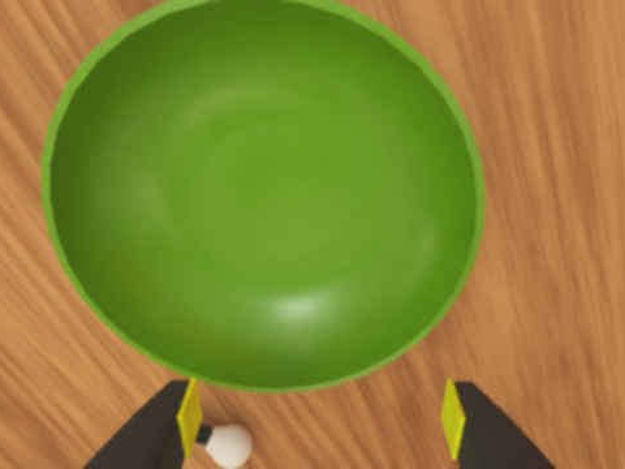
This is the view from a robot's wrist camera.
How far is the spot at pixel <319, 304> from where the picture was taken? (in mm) 215 mm
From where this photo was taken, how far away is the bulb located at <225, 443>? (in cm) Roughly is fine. 25 cm
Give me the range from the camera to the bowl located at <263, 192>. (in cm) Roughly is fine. 20 cm
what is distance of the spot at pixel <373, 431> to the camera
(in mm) 269 mm
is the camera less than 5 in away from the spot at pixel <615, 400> Nope
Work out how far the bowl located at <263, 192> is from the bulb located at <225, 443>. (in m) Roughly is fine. 0.14 m
